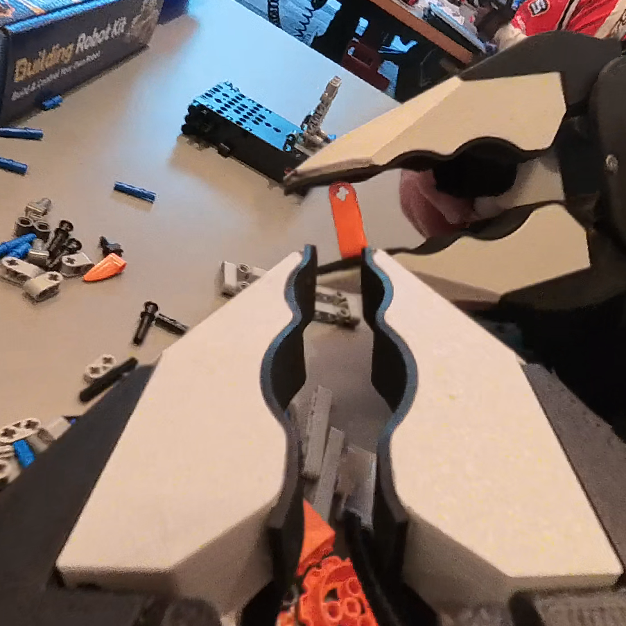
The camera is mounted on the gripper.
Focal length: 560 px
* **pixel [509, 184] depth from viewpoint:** 20.6 cm
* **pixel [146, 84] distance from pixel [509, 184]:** 34.5 cm
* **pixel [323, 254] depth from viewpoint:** 39.4 cm
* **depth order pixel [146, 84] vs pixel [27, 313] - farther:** Pixel [146, 84]
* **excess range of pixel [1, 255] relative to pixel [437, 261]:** 9.7 cm
